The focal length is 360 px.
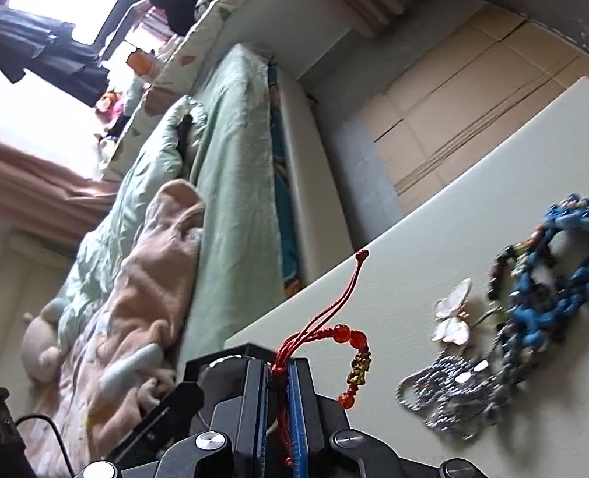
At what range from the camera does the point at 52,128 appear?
6.230 ft

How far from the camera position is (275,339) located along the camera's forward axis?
328 mm

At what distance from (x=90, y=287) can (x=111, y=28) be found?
202.7 centimetres

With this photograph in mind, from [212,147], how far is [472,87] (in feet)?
2.402

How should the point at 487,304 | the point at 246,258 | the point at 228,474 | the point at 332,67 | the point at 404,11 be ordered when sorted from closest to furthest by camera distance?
the point at 228,474 → the point at 487,304 → the point at 246,258 → the point at 404,11 → the point at 332,67

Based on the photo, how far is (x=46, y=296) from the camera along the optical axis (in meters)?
2.005

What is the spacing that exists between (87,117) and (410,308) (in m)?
2.654

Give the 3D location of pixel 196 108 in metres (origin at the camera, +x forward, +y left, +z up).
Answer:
(1.070, 0.306, 0.424)

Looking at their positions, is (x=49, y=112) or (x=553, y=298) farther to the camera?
(x=49, y=112)

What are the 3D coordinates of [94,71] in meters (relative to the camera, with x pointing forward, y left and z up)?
(1.819, 1.213, 1.087)

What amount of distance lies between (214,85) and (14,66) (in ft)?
4.508

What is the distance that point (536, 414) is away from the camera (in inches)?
5.32

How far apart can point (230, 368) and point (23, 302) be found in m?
2.366

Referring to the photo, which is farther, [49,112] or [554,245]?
[49,112]

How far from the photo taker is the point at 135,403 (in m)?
0.388

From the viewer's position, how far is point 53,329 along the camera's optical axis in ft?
4.346

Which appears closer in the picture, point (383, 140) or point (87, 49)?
point (383, 140)

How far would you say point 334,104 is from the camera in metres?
1.438

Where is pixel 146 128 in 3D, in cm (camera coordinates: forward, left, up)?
(170.4, 75.5, 59.2)

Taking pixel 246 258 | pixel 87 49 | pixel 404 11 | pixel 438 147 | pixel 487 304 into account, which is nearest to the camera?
pixel 487 304

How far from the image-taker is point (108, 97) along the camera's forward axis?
87.22 inches

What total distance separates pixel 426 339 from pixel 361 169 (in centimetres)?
95.5

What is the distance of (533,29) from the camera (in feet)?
2.424
